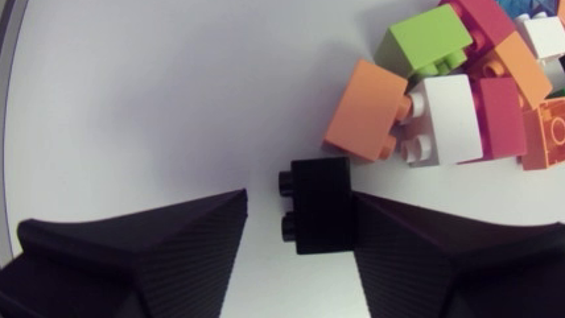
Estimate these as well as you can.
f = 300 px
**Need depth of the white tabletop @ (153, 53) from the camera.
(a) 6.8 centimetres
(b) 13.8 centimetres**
b

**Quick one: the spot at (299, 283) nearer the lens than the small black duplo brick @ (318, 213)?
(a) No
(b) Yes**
a

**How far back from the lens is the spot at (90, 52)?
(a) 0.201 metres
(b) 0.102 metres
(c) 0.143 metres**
c

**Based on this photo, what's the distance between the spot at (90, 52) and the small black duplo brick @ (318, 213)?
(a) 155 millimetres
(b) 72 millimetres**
a

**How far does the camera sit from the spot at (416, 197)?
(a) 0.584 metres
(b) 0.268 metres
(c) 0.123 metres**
c

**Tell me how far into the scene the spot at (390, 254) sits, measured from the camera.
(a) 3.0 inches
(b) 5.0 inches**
a

